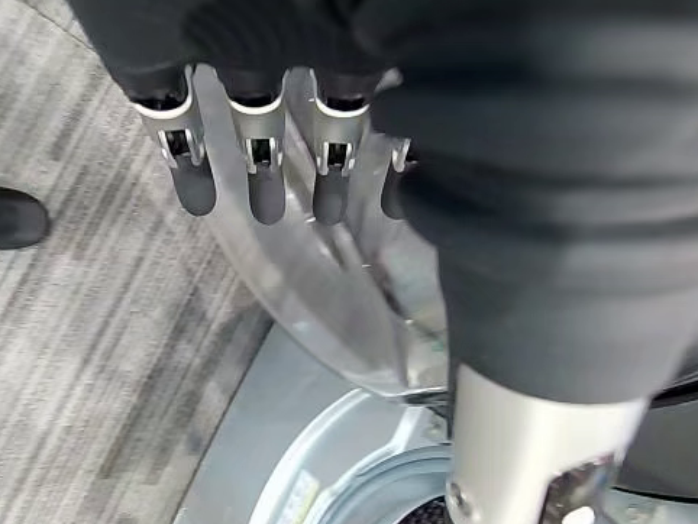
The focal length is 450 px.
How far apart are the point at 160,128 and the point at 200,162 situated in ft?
0.07

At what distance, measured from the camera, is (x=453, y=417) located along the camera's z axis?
0.08 meters

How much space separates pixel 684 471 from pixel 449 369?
0.900 feet

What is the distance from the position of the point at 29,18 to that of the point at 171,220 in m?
0.25

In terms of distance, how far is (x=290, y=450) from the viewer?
0.48m

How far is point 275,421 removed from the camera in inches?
20.95

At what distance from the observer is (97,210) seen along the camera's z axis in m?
0.53

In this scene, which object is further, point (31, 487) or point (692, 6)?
point (31, 487)

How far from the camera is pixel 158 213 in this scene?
1.873 feet

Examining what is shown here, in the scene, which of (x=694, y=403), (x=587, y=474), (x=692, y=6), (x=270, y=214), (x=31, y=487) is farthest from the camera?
(x=31, y=487)

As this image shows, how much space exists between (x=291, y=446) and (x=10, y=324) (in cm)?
35.2

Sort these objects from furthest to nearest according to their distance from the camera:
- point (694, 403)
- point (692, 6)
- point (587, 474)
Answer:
point (694, 403) > point (587, 474) > point (692, 6)

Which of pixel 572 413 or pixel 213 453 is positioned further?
pixel 213 453

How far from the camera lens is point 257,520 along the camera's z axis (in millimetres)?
459

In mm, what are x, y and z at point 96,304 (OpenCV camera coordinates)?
(-315, 53, 536)

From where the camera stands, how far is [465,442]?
0.07 meters

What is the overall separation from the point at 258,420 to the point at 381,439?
0.20 metres

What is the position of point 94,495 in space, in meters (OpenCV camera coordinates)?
(-0.333, 0.305, 0.537)

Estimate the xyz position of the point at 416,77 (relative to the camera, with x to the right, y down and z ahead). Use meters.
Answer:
(0.008, -0.023, 0.060)

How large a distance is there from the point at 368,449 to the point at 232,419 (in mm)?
256

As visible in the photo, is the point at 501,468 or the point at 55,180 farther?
the point at 55,180

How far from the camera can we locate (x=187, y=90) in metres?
0.12

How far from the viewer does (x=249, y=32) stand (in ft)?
0.25
